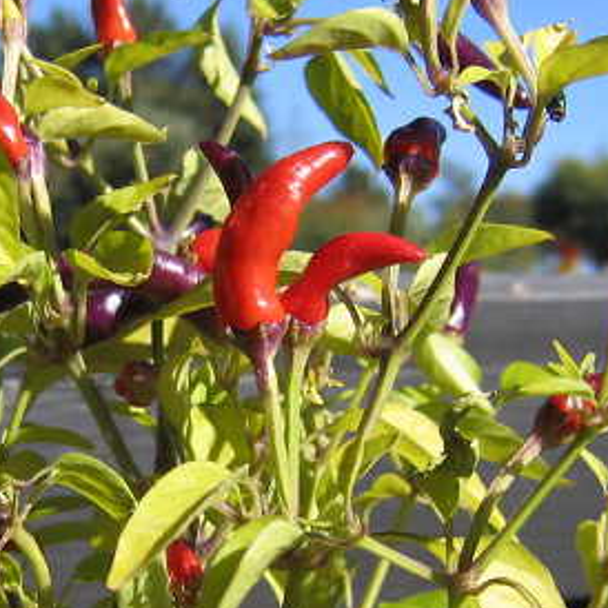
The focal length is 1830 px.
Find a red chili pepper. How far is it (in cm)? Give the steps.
Position in the image: (269, 234)
Edges: (225, 320), (316, 145)
Size in the image = √((316 − 225)² + (320 − 145)²) = 197 px
Real size ≈ 3.7 cm
Depth = focal length × real size ÷ size in the image = 1830 × 3.7 ÷ 197 = 34.4 cm
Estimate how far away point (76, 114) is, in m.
0.37
